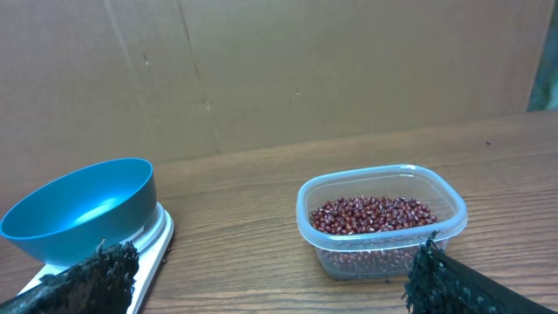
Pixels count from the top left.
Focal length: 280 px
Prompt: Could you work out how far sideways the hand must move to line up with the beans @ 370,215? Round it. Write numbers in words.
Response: Four inches right

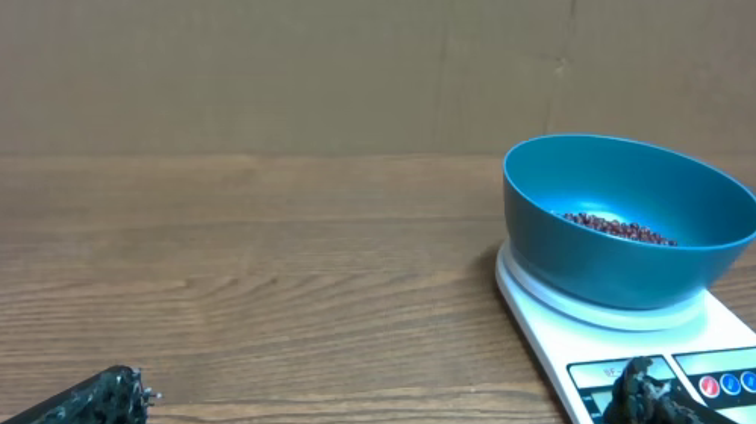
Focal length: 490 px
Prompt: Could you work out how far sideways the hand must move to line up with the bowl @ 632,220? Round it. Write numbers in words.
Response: Eight inches right

